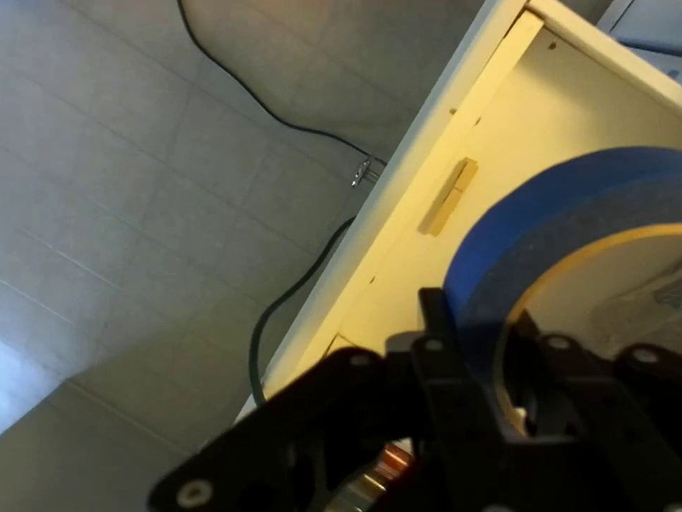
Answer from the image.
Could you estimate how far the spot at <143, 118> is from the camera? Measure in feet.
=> About 4.5 ft.
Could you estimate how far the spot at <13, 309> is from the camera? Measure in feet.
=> About 6.0 ft.
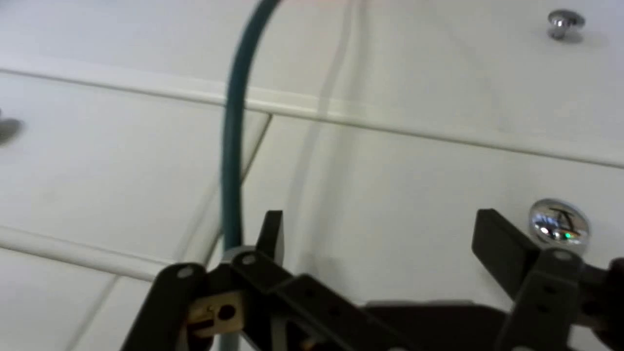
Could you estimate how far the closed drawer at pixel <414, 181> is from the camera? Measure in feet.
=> About 0.8 ft.
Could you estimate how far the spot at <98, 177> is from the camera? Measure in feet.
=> About 0.8 ft.
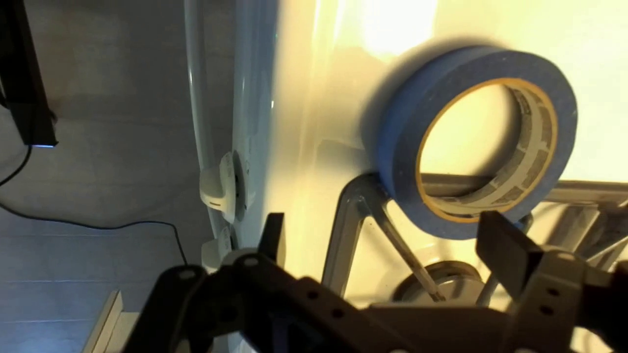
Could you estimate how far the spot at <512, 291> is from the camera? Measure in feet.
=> About 0.4 ft.
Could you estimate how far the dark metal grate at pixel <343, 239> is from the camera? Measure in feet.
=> About 0.8 ft.
